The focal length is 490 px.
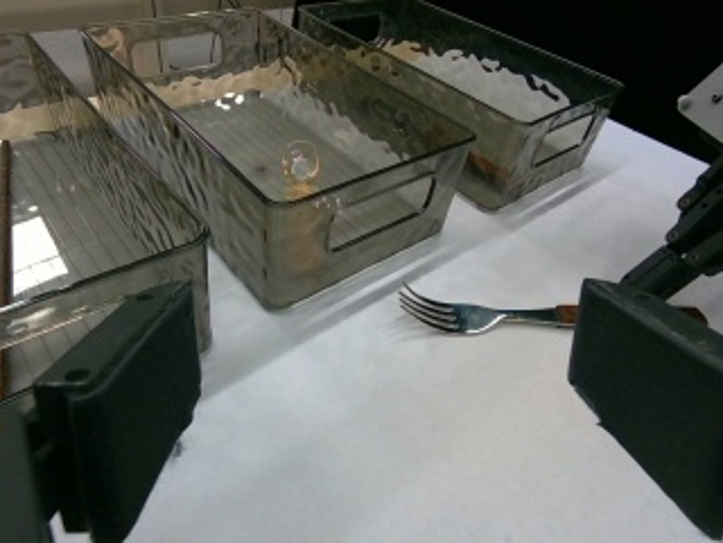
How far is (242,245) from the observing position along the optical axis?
0.880 ft

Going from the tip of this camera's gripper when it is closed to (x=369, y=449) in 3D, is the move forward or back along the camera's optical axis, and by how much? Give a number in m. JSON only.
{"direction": "forward", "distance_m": 0.114}

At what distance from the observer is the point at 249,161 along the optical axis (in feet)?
1.27

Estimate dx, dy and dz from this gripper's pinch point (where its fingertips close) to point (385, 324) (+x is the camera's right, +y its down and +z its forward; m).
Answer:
(0.007, 0.023, 0.171)

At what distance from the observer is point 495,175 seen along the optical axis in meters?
0.36

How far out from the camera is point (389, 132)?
36.2 centimetres

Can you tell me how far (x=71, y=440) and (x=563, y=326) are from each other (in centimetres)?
28.5

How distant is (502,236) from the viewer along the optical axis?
364mm

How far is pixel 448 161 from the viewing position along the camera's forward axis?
0.30 meters

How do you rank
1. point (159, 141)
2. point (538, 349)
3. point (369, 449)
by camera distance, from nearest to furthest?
point (369, 449)
point (538, 349)
point (159, 141)

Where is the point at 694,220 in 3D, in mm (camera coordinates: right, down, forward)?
(198, -30, 294)

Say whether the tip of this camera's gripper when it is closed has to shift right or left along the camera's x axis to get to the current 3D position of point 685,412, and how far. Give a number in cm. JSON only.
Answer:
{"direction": "right", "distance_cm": 4.0}

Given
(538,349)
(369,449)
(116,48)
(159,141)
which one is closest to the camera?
(369,449)

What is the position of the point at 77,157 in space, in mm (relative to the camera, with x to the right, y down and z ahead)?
(-205, -83, 347)

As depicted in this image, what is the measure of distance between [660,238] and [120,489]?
1.394 feet

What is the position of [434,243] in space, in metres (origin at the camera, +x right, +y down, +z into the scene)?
(0.051, -0.020, 0.346)

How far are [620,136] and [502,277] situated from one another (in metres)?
0.30

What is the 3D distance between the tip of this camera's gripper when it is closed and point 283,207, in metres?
0.13

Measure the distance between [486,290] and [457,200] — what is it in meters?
0.10

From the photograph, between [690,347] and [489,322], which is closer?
[690,347]

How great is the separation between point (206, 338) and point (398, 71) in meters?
0.26

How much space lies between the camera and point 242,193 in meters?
0.24

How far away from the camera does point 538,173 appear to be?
396mm

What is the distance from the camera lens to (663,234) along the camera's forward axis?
15.64 inches

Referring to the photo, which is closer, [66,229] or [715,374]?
[715,374]

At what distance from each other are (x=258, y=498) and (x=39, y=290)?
16.9 cm

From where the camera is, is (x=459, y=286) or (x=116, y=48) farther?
(x=116, y=48)
